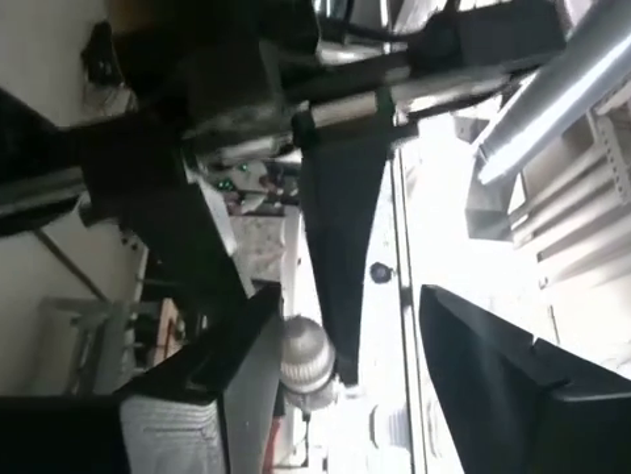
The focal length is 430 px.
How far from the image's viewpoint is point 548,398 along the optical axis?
6.0cm

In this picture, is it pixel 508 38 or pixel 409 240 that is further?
pixel 409 240

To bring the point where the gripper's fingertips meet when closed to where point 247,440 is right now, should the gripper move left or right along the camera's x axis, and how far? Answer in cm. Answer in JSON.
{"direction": "left", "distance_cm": 2.3}

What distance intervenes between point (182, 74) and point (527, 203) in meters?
3.221

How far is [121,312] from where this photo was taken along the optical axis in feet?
8.464

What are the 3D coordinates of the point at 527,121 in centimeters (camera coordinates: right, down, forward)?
(120.3, -65.1, 239.4)

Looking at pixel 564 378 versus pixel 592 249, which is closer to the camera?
pixel 564 378

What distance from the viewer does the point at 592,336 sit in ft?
7.382

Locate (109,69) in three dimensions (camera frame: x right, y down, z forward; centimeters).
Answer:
(-156.5, -127.6, 324.3)

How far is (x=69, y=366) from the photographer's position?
2.490 metres

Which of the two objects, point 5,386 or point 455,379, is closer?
point 455,379

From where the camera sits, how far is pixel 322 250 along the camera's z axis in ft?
0.356

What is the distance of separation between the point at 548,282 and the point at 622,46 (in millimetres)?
1404

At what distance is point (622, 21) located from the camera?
1.763m

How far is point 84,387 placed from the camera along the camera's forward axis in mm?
2414

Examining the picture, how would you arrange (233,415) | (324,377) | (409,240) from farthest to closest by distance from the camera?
(409,240) → (324,377) → (233,415)

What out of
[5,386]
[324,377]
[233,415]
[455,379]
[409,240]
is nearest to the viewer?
[233,415]

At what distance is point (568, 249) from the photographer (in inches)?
99.88

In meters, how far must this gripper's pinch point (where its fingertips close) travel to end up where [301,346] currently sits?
0.018

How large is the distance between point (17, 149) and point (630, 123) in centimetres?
284.8

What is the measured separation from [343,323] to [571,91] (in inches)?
97.21

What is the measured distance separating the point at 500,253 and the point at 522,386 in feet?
10.313

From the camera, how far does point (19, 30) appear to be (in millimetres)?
2306

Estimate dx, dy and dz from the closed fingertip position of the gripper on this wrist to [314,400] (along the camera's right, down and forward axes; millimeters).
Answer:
(-12, 29, 14)

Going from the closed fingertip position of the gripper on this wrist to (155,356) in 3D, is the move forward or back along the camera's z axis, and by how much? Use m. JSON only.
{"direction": "forward", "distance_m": 2.427}

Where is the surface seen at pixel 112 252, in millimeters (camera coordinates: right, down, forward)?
(-1695, 126, 3581)

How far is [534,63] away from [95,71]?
12.351ft
